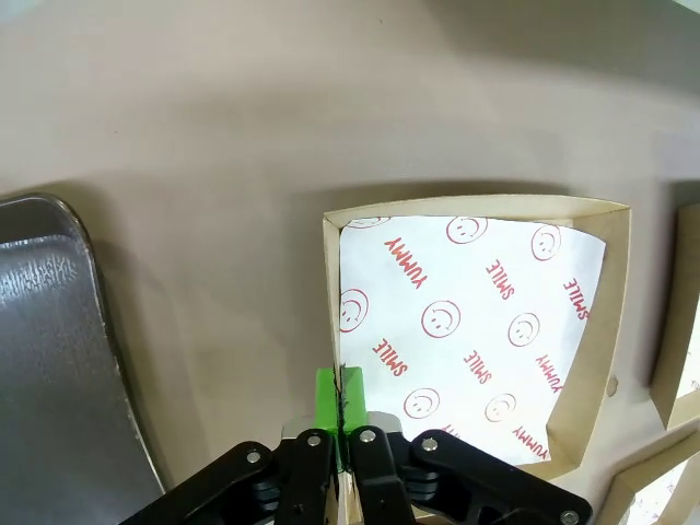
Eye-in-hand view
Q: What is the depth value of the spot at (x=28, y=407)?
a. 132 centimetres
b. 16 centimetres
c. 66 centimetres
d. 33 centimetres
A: b
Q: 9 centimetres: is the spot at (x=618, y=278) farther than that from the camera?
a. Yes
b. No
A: a
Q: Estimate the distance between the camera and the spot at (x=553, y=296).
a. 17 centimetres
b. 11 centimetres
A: a
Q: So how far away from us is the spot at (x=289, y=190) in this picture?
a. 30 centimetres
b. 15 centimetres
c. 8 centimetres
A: b
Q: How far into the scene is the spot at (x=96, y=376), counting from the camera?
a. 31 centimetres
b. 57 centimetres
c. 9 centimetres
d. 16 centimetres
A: d
